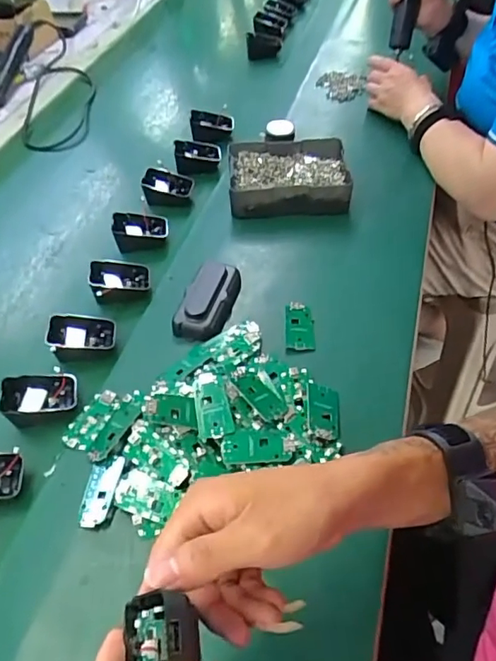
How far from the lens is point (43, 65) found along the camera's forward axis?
1.091 m

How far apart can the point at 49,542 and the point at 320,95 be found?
829 mm

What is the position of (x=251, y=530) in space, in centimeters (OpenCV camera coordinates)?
(0.2, 10.2, 26.5)

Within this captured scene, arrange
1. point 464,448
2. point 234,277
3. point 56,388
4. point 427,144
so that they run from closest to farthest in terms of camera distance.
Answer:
point 464,448 → point 56,388 → point 234,277 → point 427,144

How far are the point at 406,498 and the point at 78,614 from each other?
26.3cm

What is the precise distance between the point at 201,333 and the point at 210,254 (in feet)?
0.444

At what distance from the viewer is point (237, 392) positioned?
49.1 cm

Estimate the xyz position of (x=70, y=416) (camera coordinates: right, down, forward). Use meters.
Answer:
(-0.176, 0.085, 0.515)

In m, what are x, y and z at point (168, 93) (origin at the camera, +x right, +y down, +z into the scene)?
(-0.148, -0.441, 0.969)

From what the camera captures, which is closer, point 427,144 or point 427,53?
point 427,144

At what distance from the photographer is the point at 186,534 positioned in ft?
0.940

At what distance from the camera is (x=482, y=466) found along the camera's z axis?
353 millimetres

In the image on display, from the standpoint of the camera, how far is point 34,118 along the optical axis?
93.8 centimetres

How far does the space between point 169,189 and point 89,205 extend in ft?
0.413

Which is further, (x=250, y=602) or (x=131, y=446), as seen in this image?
(x=131, y=446)

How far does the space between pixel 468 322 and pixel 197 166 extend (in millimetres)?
632

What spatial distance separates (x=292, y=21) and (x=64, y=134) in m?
0.582

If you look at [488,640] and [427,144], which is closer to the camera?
[488,640]

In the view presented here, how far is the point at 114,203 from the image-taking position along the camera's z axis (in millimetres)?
773

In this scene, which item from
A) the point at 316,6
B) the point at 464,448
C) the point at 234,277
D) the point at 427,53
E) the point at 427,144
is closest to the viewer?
the point at 464,448

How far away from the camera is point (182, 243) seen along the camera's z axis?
0.671 metres

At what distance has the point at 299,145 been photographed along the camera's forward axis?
29.25 inches

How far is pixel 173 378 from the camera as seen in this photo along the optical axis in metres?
0.519
